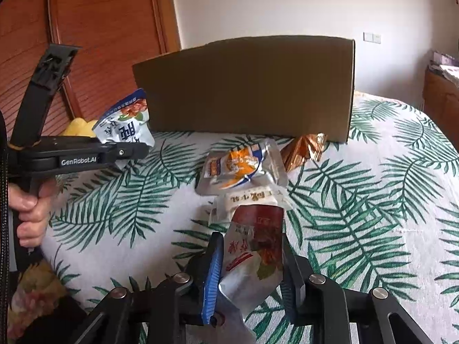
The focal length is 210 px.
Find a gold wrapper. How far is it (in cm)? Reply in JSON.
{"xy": [302, 148], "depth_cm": 19.2}
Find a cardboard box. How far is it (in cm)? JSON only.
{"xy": [266, 84], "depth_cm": 21.5}
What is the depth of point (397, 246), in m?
0.120
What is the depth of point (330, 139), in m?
0.234
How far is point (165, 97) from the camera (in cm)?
27.0
